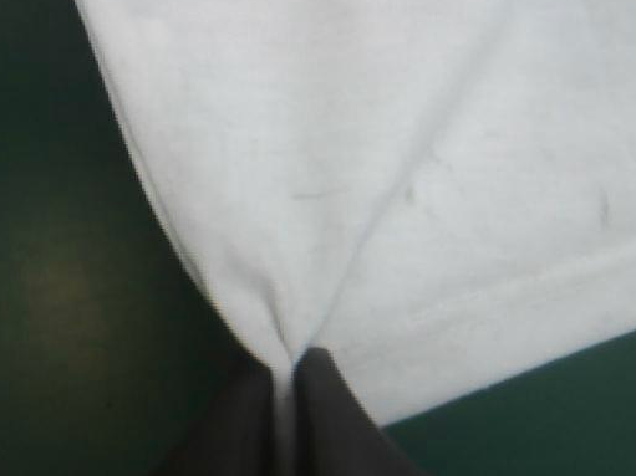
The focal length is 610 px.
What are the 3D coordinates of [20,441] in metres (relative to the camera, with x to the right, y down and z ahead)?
(-0.085, 0.058, 0.173)

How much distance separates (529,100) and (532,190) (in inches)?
0.97

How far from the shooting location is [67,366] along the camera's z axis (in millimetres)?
171

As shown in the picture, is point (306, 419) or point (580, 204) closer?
point (306, 419)

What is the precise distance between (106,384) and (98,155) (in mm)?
64

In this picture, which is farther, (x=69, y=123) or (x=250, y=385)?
(x=69, y=123)

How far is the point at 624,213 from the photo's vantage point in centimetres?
16.8

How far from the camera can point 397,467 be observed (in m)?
0.078

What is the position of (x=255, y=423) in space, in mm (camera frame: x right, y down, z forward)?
(-9, 26, 88)

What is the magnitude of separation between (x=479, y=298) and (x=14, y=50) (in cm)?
14.0

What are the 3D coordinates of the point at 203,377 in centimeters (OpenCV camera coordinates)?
(-3.2, 3.9, 17.2)

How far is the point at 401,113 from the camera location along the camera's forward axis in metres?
0.158

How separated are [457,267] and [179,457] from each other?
0.335 ft

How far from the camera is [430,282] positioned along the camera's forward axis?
16.1cm

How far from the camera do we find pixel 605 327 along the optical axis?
6.79 inches

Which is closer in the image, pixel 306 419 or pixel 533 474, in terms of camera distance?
pixel 306 419

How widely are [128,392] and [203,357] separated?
0.077 feet

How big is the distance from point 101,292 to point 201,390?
39mm

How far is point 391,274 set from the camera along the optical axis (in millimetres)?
158

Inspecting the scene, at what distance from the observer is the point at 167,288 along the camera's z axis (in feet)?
0.554

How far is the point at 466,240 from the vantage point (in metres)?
0.163
